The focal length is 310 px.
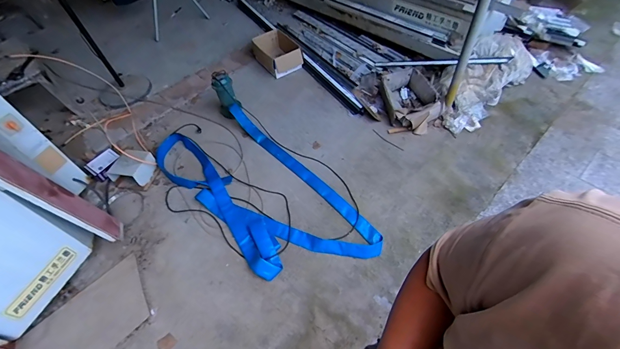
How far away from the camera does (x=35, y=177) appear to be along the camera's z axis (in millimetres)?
1266

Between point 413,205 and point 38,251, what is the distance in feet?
6.250

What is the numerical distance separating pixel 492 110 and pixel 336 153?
135.3 cm

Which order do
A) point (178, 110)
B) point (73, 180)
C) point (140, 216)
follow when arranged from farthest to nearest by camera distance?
point (178, 110) → point (140, 216) → point (73, 180)

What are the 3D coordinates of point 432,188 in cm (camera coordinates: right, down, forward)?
(75.5, 8.4, 189.3)

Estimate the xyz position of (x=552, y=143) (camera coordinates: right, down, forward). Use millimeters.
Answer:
(1846, -239, 2347)

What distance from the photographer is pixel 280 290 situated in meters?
1.530

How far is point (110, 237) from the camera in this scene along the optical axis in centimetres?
154.3

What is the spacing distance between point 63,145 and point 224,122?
1157 millimetres

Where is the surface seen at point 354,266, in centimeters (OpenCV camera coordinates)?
(23.1, 48.2, 160.5)

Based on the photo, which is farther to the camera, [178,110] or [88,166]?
[178,110]

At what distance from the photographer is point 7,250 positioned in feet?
4.182

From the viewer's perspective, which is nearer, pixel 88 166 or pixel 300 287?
pixel 300 287

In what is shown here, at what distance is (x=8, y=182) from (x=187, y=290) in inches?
33.87

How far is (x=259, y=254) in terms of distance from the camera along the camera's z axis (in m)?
1.594

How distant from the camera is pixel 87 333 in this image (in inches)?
56.03

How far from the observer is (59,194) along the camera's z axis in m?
1.336

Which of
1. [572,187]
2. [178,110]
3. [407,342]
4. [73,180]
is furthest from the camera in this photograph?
[178,110]

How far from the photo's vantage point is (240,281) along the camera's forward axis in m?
1.557

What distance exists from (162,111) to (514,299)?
2.671 m

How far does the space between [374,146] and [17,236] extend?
1.913 metres

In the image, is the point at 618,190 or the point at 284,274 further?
the point at 618,190

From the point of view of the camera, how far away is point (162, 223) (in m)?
1.805
